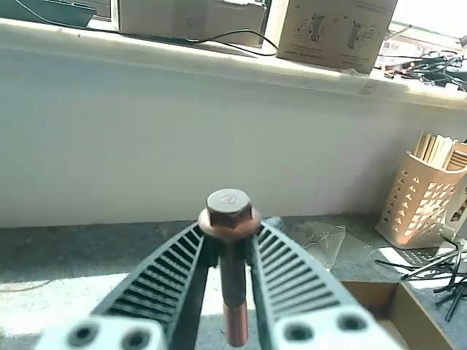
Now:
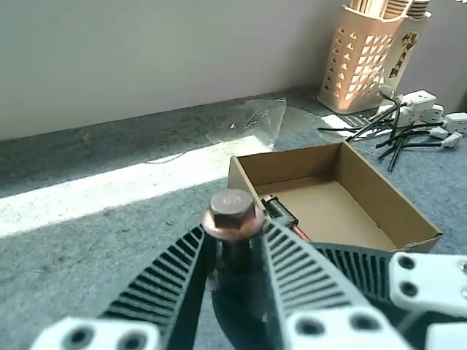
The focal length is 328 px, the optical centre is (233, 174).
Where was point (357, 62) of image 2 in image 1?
[419, 203]
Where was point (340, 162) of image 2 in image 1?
[395, 303]
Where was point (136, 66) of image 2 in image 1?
[219, 179]
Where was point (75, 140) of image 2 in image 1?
[154, 234]
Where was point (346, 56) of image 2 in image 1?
[408, 196]
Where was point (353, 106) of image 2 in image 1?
[412, 243]
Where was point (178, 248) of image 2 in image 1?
on the gripper
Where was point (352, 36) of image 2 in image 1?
[415, 180]
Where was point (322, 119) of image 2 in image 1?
[380, 250]
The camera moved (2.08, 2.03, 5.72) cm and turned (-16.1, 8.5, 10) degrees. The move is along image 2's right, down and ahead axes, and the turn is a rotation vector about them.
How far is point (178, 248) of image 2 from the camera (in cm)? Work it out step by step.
Same point in image 1: it moves with the camera, so can't triangulate
Depth by eye ~ 11.0 cm
